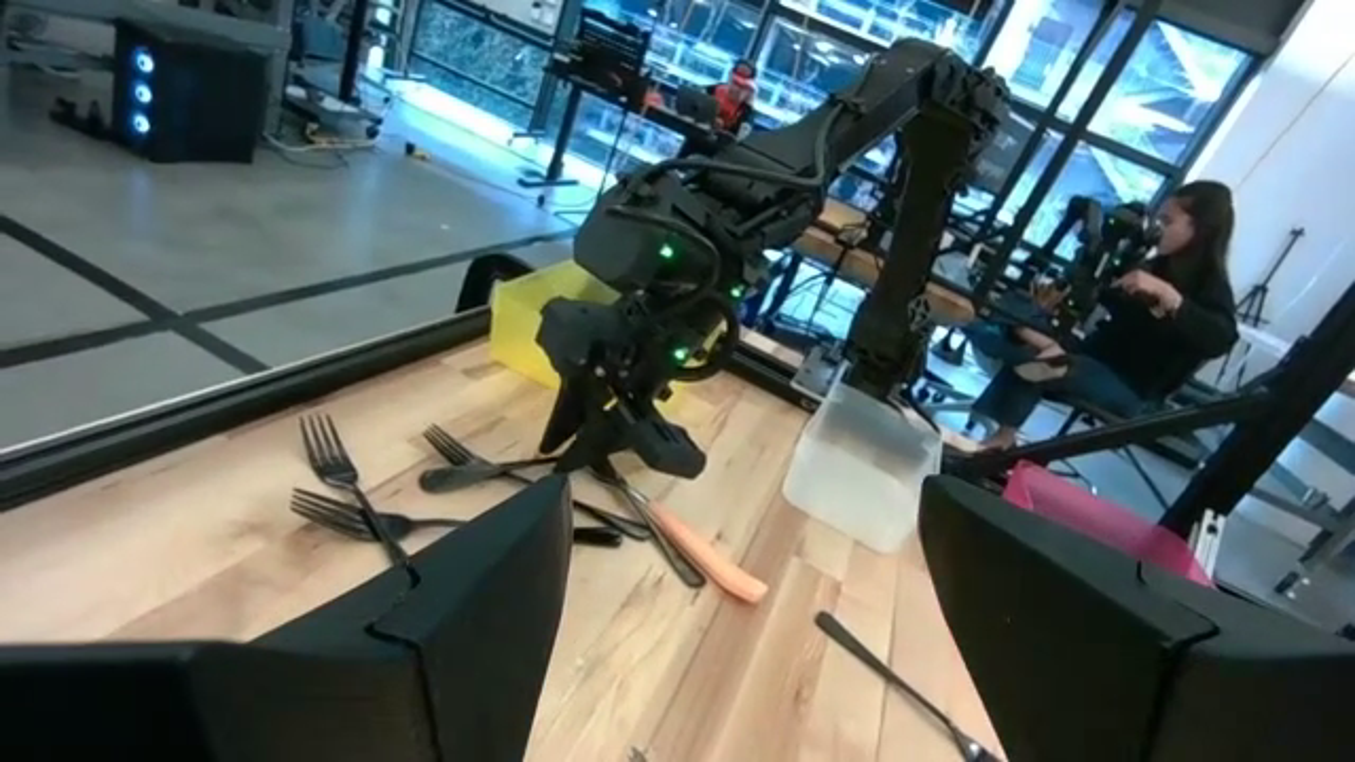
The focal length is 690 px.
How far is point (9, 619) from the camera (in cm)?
29.0
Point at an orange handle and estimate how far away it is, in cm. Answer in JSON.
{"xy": [723, 570], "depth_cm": 47.8}
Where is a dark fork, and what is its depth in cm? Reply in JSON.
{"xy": [449, 447], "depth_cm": 50.0}
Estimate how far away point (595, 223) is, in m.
0.420
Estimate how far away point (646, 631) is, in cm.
41.8
